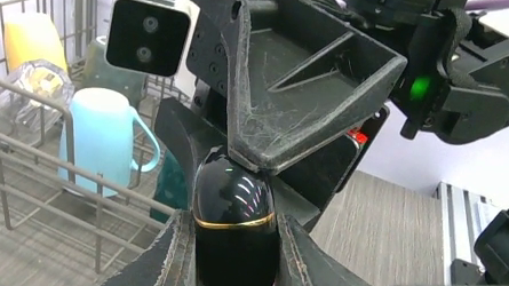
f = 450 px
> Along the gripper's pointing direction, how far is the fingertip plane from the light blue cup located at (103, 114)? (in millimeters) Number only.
266
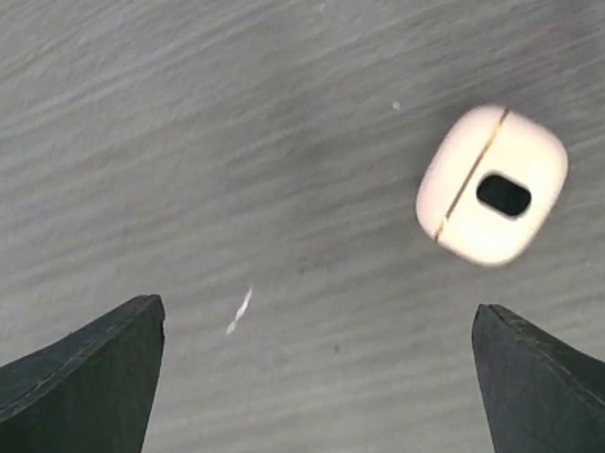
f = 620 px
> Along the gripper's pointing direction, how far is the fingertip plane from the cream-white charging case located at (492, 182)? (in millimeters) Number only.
70
